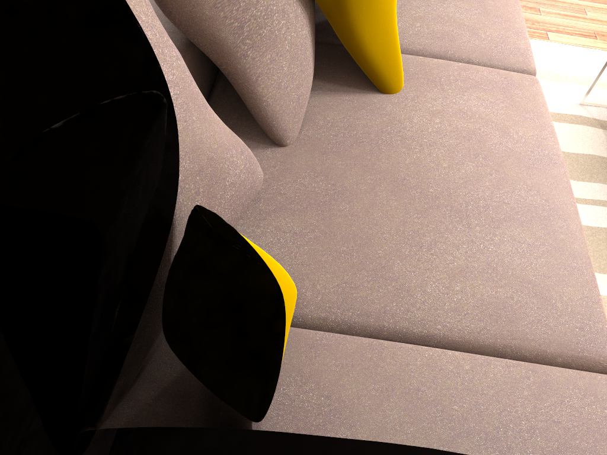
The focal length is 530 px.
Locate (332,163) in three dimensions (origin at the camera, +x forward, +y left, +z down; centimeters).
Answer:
(128, -7, -16)

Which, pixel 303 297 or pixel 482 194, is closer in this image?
pixel 303 297

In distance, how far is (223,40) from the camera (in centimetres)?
112

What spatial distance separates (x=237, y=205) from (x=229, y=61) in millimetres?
330

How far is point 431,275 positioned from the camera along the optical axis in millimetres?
1104

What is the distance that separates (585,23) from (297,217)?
2698 mm

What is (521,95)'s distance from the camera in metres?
1.55

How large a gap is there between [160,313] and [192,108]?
361 mm

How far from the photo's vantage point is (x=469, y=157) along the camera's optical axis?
51.9 inches

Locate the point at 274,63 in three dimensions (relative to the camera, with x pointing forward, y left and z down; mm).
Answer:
(1223, 67, -381)

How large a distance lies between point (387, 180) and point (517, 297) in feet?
1.26

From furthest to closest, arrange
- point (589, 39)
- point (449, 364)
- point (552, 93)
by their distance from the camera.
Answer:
point (589, 39)
point (552, 93)
point (449, 364)

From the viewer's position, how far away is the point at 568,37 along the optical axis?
2.89 metres

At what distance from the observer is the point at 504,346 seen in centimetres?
104

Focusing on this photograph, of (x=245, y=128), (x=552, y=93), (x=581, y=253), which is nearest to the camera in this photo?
(x=581, y=253)

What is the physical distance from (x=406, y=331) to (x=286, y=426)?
311 mm

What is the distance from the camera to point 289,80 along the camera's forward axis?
1266mm

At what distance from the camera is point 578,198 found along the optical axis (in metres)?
2.10

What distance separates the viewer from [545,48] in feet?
9.12

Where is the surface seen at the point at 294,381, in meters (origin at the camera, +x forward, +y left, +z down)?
(0.93, 0.02, 0.27)

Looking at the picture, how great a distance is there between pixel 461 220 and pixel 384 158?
242mm

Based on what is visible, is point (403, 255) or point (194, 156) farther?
point (403, 255)

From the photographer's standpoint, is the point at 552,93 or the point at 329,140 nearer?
the point at 329,140
